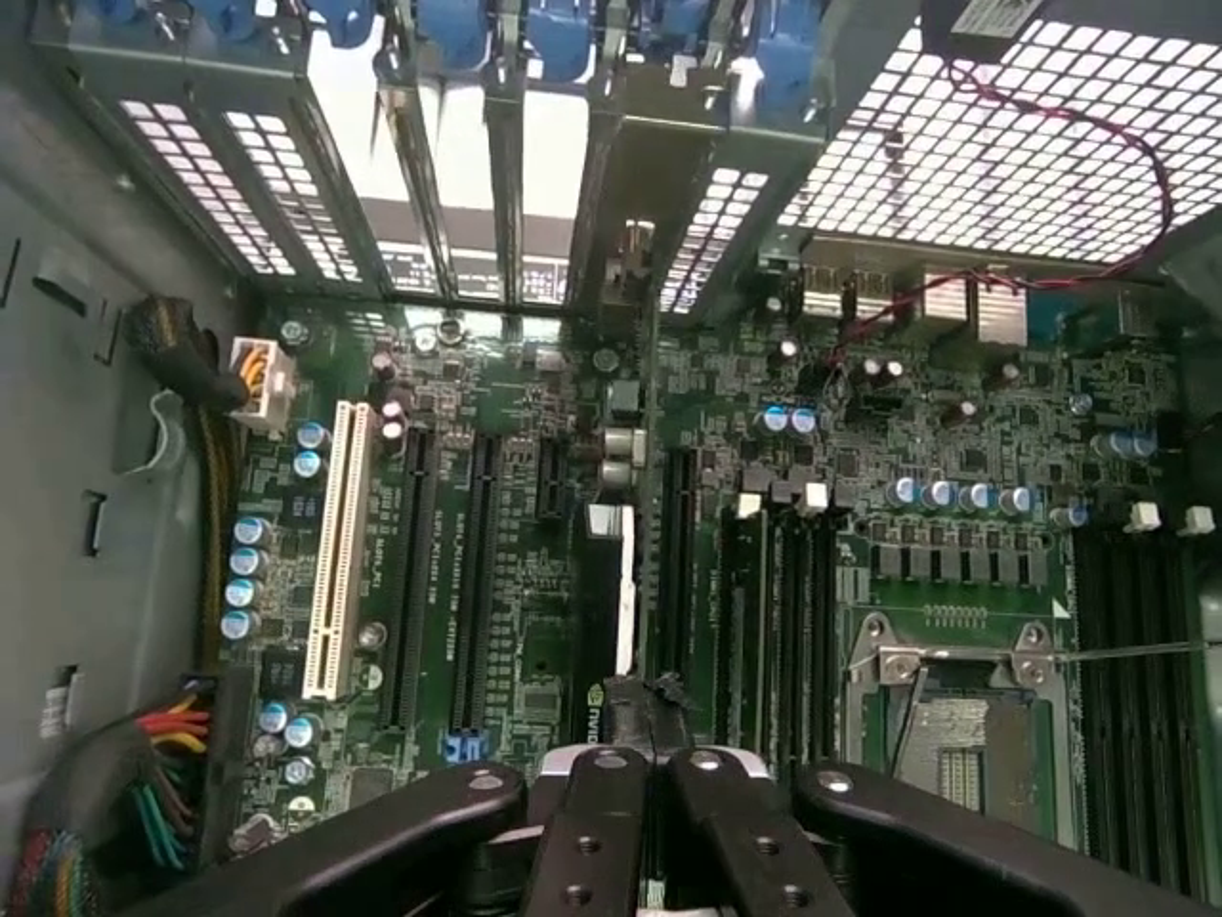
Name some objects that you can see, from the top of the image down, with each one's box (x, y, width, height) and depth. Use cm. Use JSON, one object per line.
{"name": "blue plastic clip", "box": [527, 0, 67, 82], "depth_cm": 13.7}
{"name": "blue plastic clip", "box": [754, 0, 65, 118], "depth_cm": 13.5}
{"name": "white pci slot", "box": [302, 401, 70, 298], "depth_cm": 22.3}
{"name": "blue capacitor", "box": [790, 409, 27, 27], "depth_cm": 24.4}
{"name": "blue capacitor", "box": [296, 422, 34, 29], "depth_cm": 22.8}
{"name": "black expansion slot", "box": [378, 430, 61, 300], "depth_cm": 23.0}
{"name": "black expansion slot", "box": [451, 434, 51, 296], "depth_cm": 23.5}
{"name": "black expansion slot", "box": [655, 449, 42, 227], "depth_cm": 24.0}
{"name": "blue capacitor", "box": [292, 449, 33, 31], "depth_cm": 22.5}
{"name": "blue capacitor", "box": [233, 516, 40, 30], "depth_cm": 22.0}
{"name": "black expansion slot", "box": [1075, 527, 134, 373], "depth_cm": 24.7}
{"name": "blue capacitor", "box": [225, 577, 37, 32], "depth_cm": 21.6}
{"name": "blue capacitor", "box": [220, 609, 40, 33], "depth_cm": 21.4}
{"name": "blue capacitor", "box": [258, 701, 34, 33], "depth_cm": 21.2}

